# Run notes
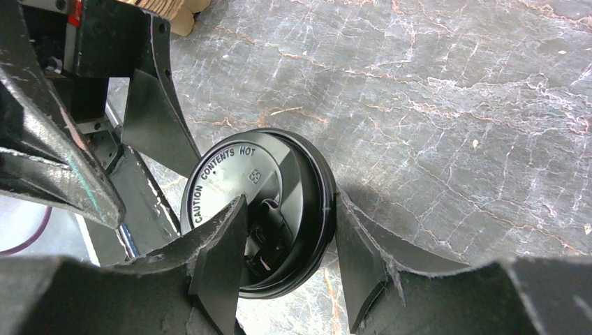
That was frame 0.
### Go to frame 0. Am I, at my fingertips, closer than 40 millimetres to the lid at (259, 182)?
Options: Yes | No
Yes

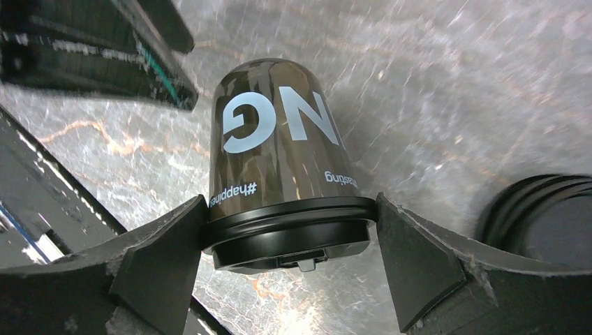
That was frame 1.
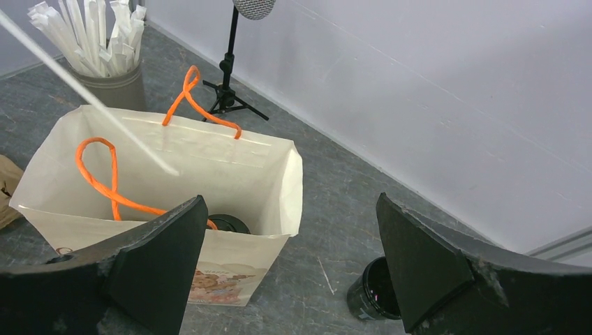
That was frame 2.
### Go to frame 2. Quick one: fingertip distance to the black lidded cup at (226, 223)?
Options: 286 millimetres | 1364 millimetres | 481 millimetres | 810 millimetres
286 millimetres

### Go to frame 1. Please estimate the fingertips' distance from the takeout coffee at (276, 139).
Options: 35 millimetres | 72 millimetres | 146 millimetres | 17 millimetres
35 millimetres

